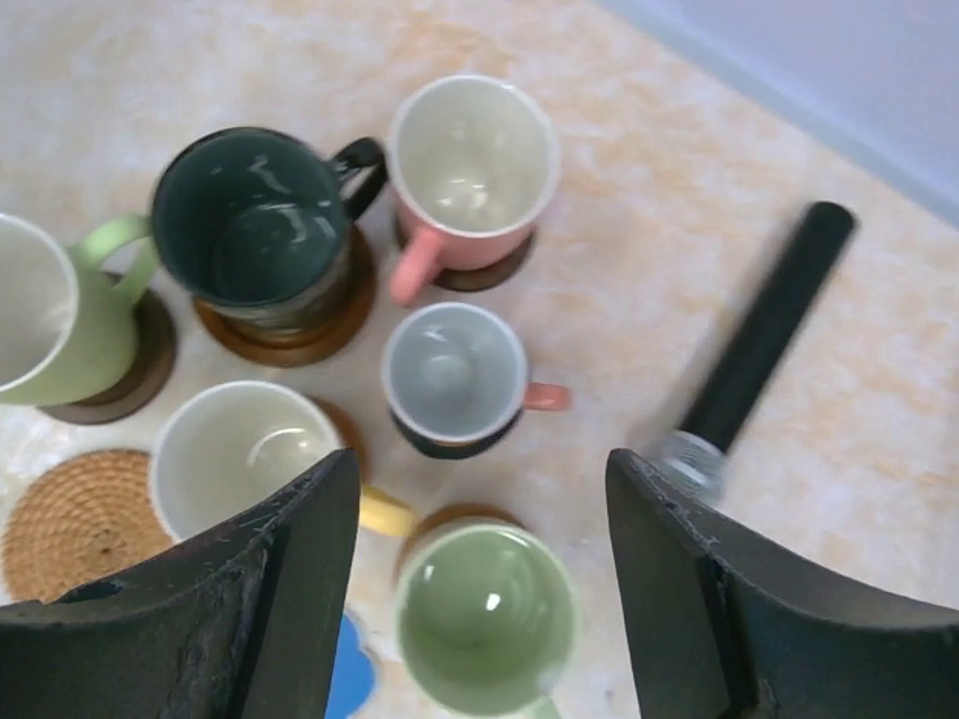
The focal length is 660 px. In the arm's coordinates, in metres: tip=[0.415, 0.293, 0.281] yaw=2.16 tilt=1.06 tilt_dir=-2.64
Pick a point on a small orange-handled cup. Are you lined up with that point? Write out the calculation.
Small orange-handled cup: at (455, 372)
Spot straight below the gripper: (427, 482)
Error right in the picture: about 0.009 m
Error up in the picture: about 0.054 m
Picture right, in the arm's axes = (cos(yaw), sin(yaw)) = (cos(2.16), sin(2.16)) = (-0.556, 0.831)
Picture up, in the arm's axes = (-sin(yaw), cos(yaw)) = (-0.831, -0.556)
Move = error right * picture right + error up * picture up = 0.009 * (-0.556, 0.831) + 0.054 * (-0.831, -0.556) = (-0.050, -0.023) m
New position = tip + move = (0.415, 0.293) + (-0.050, -0.023) = (0.365, 0.270) m
Distance to move = sqrt((-0.050)^2 + (-0.023)^2) = 0.055 m
Lined up (within 0.02 m)? 0.055 >= 0.02, so no
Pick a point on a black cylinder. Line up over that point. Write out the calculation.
Black cylinder: at (754, 341)
Spot straight below the gripper: (427, 482)
Error right in the picture: about 0.198 m
Error up in the picture: about 0.085 m
Picture right, in the arm's axes = (cos(yaw), sin(yaw)) = (cos(2.16), sin(2.16)) = (-0.556, 0.831)
Picture up, in the arm's axes = (-sin(yaw), cos(yaw)) = (-0.831, -0.556)
Move = error right * picture right + error up * picture up = 0.198 * (-0.556, 0.831) + 0.085 * (-0.831, -0.556) = (-0.181, 0.117) m
New position = tip + move = (0.415, 0.293) + (-0.181, 0.117) = (0.234, 0.410) m
Distance to move = sqrt((-0.181)^2 + 0.117^2) = 0.216 m
Already lined up (within 0.02 m)? 0.216 >= 0.02, so no
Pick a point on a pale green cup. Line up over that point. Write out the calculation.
Pale green cup: at (487, 617)
Spot straight below the gripper: (427, 482)
Error right in the picture: about 0.031 m
Error up in the picture: about -0.072 m
Picture right, in the arm's axes = (cos(yaw), sin(yaw)) = (cos(2.16), sin(2.16)) = (-0.556, 0.831)
Picture up, in the arm's axes = (-sin(yaw), cos(yaw)) = (-0.831, -0.556)
Move = error right * picture right + error up * picture up = 0.031 * (-0.556, 0.831) + (-0.072) * (-0.831, -0.556) = (0.043, 0.066) m
New position = tip + move = (0.415, 0.293) + (0.043, 0.066) = (0.458, 0.359) m
Distance to move = sqrt(0.043^2 + 0.066^2) = 0.079 m
Already lined up (within 0.02 m)? 0.079 >= 0.02, so no
